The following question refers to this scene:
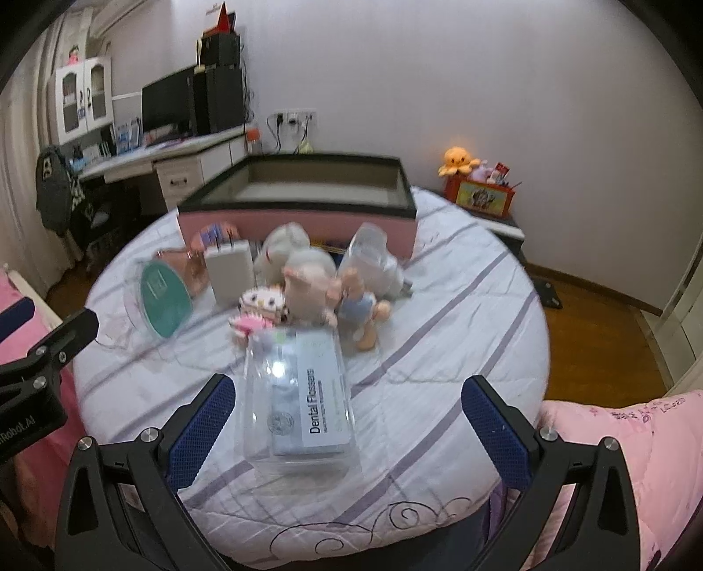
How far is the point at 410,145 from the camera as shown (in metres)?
1.234

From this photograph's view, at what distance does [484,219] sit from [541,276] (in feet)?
2.649

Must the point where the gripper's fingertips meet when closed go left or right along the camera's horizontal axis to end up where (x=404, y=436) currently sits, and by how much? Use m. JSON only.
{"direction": "right", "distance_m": 0.035}

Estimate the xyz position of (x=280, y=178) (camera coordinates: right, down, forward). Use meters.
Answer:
(-0.124, -0.229, 0.459)

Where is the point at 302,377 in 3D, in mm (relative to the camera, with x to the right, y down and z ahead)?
(-25, 43, 147)

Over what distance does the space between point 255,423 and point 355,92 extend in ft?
4.896

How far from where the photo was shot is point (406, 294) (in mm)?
246

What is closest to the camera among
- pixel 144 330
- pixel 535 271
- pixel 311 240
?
pixel 144 330

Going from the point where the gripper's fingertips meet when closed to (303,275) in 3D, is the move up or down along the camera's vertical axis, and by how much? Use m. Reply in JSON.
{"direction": "up", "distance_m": 0.054}

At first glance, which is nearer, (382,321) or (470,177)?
(382,321)

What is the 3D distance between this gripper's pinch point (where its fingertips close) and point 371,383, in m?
0.056

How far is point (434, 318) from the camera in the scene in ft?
0.737

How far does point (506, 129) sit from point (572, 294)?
1.197 meters

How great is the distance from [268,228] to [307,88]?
1.339 metres

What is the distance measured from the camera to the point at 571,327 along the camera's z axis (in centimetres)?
118.2

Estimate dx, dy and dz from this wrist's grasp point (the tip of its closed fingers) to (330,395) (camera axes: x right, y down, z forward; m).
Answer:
(-0.010, 0.014, 0.010)

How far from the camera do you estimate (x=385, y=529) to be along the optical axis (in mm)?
110

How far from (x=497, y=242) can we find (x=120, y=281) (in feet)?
1.652

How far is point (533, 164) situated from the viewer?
3.630 ft

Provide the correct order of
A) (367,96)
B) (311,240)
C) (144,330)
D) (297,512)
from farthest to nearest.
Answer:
(367,96), (311,240), (144,330), (297,512)

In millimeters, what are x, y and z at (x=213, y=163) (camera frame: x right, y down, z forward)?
(-628, -650, 1048)

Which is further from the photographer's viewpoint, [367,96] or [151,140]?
[151,140]

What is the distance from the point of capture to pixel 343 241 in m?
0.286

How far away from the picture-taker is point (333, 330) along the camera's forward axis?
0.175 metres

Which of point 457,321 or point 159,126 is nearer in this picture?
point 457,321

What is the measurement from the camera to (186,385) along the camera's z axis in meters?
0.166

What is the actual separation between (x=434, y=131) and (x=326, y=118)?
576mm
